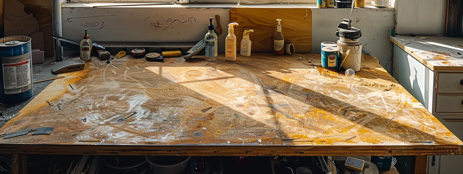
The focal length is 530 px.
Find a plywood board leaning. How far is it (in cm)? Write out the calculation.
Position in the image: (268, 27)
Opposite edges: (230, 21), (311, 30)
Size in pixels = √((311 − 230)² + (30 − 21)²) = 81 px
Actual size ≈ 43.3 cm
Distance = focal length × actual size ÷ size in pixels = 530 × 43.3 ÷ 81 = 283.3 cm
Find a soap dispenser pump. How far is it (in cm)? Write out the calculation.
Position in the image: (230, 43)
Opposite edges: (230, 60), (231, 22)
Size in pixels = √((231 − 230)² + (60 − 22)²) = 38 px
Actual size ≈ 18.6 cm
Distance = focal length × actual size ÷ size in pixels = 530 × 18.6 ÷ 38 = 259.4 cm
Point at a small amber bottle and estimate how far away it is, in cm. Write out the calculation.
Position in the image: (278, 41)
Opposite edges: (278, 19), (278, 55)
Size in pixels = 55 − 19 = 36 px
Actual size ≈ 18.3 cm
Distance = focal length × actual size ÷ size in pixels = 530 × 18.3 ÷ 36 = 269.4 cm
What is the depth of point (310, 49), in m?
2.814
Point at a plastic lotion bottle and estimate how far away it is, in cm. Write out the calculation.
Position in the image: (210, 43)
Opposite edges: (210, 17), (210, 61)
Size in pixels = 61 − 17 = 44 px
Actual size ≈ 21.4 cm
Distance = focal length × actual size ÷ size in pixels = 530 × 21.4 ÷ 44 = 257.8 cm
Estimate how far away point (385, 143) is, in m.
1.840
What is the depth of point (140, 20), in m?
2.796
